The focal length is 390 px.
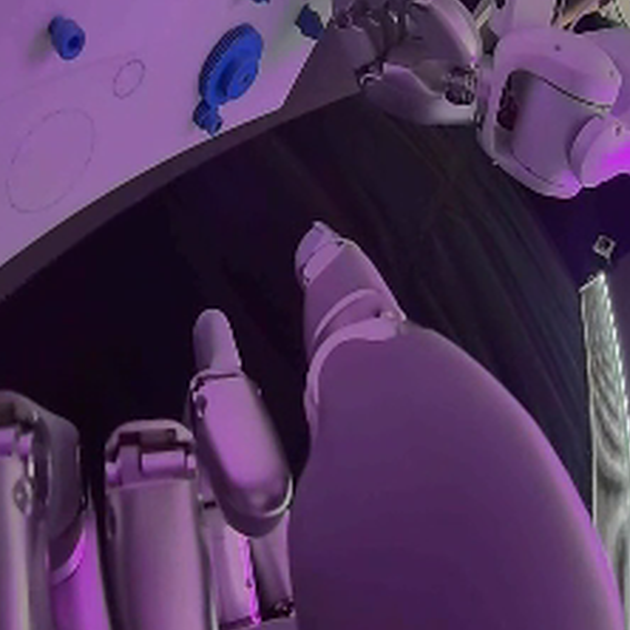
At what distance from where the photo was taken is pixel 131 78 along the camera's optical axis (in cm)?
21.3

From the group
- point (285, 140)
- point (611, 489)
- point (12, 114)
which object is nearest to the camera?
point (12, 114)

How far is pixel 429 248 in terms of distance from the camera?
1.214m

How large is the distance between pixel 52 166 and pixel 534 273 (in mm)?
2232

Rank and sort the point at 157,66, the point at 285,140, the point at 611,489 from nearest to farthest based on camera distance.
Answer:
the point at 157,66
the point at 285,140
the point at 611,489

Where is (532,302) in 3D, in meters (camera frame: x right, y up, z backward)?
(1.060, 0.078, -1.705)

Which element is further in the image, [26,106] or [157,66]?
[157,66]

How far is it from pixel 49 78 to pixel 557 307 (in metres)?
2.412

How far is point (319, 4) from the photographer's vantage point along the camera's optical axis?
0.331 metres

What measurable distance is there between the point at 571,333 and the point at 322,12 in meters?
2.297

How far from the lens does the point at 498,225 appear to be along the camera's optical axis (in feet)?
6.046

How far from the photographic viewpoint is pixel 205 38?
0.246 meters

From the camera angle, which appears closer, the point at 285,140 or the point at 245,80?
the point at 245,80

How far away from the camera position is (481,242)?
1556 millimetres

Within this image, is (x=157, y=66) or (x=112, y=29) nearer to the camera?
(x=112, y=29)

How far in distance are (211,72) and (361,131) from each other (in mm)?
1069

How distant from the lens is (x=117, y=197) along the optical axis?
0.299 meters

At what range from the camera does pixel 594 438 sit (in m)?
1.564

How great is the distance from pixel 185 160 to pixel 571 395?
189.7cm

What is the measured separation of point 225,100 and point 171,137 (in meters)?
0.051

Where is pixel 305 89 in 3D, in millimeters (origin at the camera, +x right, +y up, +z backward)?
(-13, 236, -475)

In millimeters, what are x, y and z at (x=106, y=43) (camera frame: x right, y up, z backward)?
(-112, 121, -176)

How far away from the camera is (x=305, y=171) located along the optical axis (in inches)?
35.47
